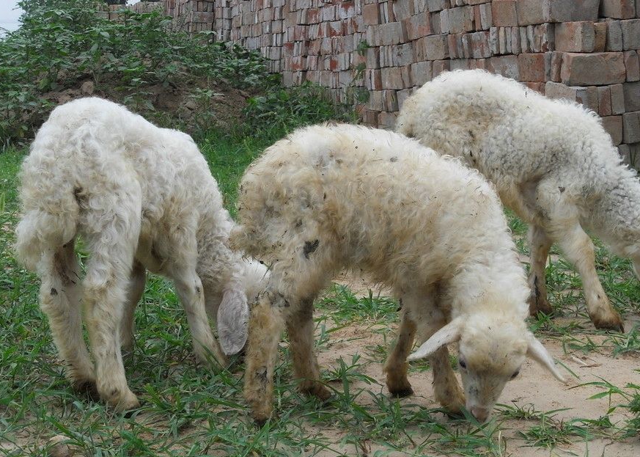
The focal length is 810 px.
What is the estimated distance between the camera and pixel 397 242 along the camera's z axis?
396 cm

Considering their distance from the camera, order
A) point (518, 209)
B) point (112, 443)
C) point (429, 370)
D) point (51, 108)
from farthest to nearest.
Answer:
1. point (51, 108)
2. point (518, 209)
3. point (429, 370)
4. point (112, 443)

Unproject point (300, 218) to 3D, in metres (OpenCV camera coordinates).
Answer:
(-0.10, -0.05, 3.96)

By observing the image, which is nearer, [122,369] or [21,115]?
[122,369]

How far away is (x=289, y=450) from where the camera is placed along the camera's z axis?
3.63 meters

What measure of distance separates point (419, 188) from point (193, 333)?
1649mm

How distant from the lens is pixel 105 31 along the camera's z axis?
1374 cm

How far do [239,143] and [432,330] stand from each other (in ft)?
27.5

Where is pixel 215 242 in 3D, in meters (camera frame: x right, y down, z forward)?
(-0.63, 0.08, 4.92)

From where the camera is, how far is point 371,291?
580cm

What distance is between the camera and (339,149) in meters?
4.10

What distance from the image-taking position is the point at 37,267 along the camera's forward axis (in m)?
4.30

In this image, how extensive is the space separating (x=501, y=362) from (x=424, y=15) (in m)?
6.89

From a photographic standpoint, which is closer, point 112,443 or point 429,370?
point 112,443

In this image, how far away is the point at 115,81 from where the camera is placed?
13403 millimetres

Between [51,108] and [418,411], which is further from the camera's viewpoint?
[51,108]

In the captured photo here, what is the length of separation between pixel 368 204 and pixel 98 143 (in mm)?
1420

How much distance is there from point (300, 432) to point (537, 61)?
209 inches

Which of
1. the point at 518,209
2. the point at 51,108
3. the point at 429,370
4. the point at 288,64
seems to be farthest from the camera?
the point at 288,64

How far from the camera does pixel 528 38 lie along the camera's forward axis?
26.2 feet

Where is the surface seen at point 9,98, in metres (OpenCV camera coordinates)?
(-4.79, -2.00, 12.48)

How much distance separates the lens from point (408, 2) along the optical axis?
10007 mm

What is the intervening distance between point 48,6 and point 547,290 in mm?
12503
